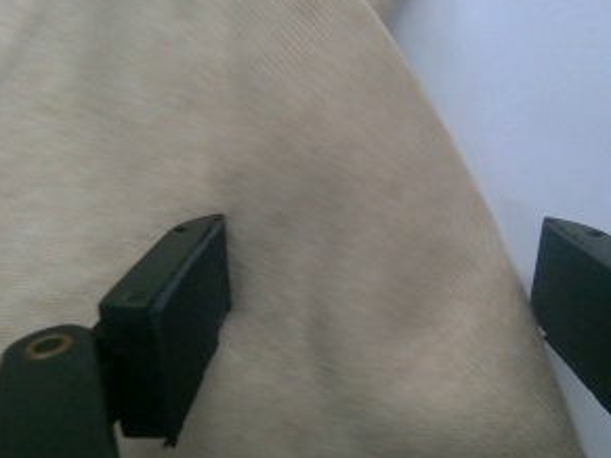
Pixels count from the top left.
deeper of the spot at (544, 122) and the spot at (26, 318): The spot at (544, 122).
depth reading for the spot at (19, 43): 0.153 metres.
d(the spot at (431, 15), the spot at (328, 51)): 0.063 metres.
